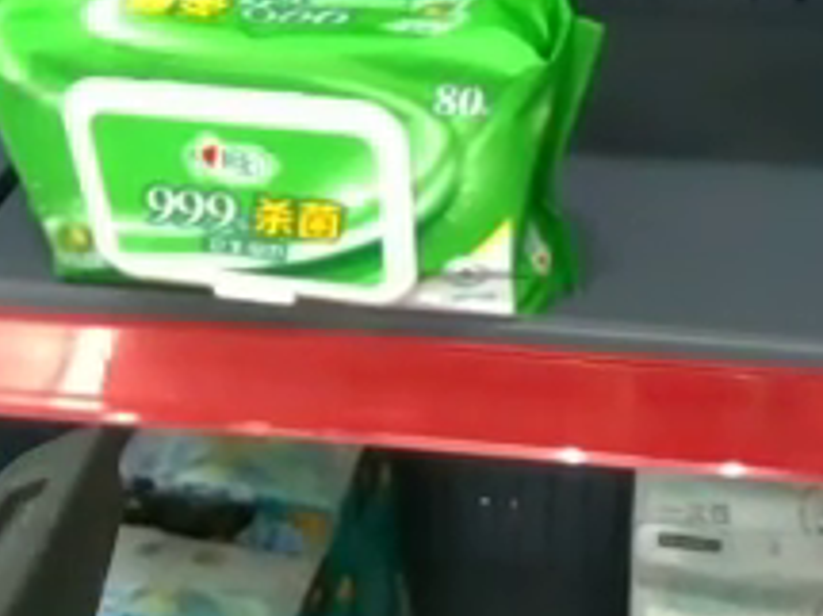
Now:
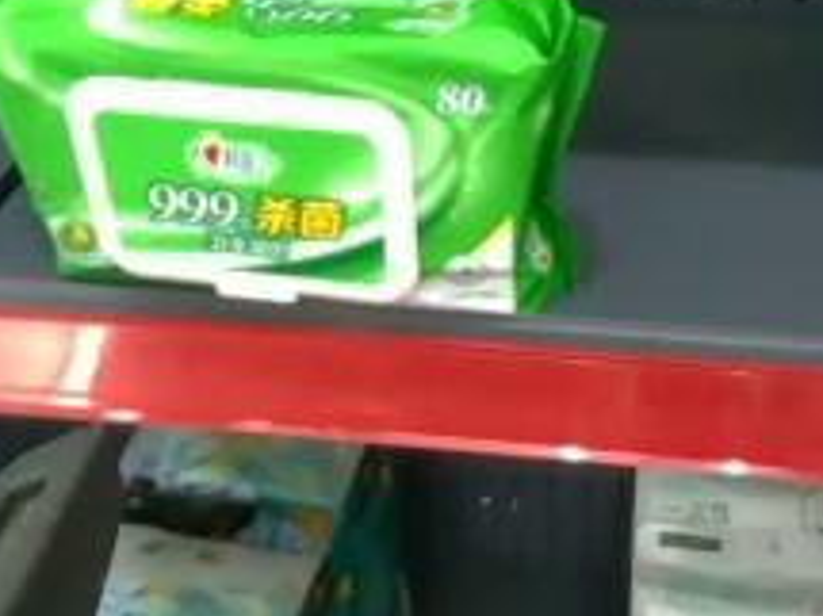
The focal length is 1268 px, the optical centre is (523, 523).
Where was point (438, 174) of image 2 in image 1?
[436, 175]
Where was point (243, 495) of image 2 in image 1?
[241, 496]
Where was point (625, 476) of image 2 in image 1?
[624, 477]
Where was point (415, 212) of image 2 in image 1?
[413, 213]
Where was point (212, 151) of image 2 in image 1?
[209, 152]
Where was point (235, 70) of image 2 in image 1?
[232, 72]
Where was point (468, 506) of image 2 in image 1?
[467, 508]
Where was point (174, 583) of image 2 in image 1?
[172, 585]
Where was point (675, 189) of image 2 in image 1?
[674, 190]
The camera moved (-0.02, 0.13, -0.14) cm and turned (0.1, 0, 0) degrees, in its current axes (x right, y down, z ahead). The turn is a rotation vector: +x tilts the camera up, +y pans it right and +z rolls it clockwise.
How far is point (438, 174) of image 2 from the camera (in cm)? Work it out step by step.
Same point in image 1: (436, 175)
Lens distortion: small
Without the rotation = (436, 175) rotated by (-0.1, 0, 0) degrees = (436, 177)
Shift in y = 177 - 174 = 3 px, too small to triangulate
Depth: about 39.9 cm
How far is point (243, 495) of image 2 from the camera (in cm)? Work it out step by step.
Same point in image 1: (241, 496)
Lens distortion: small
Without the rotation = (241, 496) rotated by (-0.1, 0, 0) degrees = (241, 498)
Shift in y = 498 - 495 = 3 px, too small to triangulate
Depth: about 67.1 cm
